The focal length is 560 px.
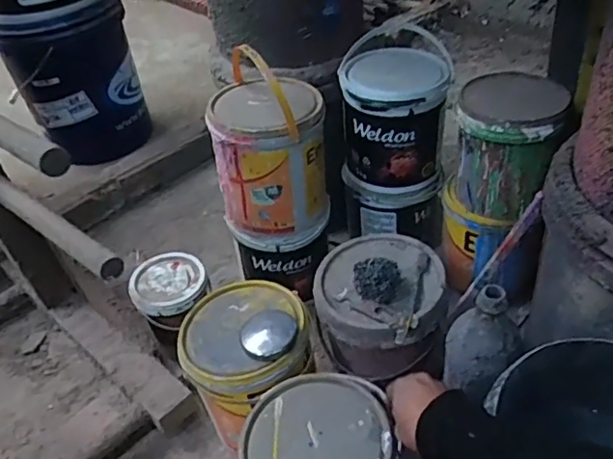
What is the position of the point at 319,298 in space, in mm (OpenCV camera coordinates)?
(19, 100, 809)

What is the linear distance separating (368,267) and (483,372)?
206mm

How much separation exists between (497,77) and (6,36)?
3.467ft

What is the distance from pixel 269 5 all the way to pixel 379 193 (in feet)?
1.176

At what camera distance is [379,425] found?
0.653 metres

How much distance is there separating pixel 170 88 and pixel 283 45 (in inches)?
34.72

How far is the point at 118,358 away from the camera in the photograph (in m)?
0.936

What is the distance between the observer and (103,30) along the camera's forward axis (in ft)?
4.357

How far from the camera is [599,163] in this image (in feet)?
1.898

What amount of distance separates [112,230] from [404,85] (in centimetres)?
81.7

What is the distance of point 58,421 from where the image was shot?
37.19 inches

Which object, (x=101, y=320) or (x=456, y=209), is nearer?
(x=456, y=209)

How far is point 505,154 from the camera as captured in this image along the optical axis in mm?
779

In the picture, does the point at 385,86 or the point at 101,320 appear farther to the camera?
the point at 101,320

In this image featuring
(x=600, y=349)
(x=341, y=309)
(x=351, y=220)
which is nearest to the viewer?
(x=600, y=349)

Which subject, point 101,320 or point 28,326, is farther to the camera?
point 28,326

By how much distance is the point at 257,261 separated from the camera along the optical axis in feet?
3.247

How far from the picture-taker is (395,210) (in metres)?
0.984

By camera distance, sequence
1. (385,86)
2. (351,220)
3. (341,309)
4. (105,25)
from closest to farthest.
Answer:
1. (341,309)
2. (385,86)
3. (351,220)
4. (105,25)

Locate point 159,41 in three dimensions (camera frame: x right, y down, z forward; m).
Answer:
(-0.577, -0.740, 2.230)

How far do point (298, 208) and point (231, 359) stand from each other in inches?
11.05

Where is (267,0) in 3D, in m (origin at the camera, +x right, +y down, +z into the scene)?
(-0.061, -0.363, 0.885)

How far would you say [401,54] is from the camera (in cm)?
90.1
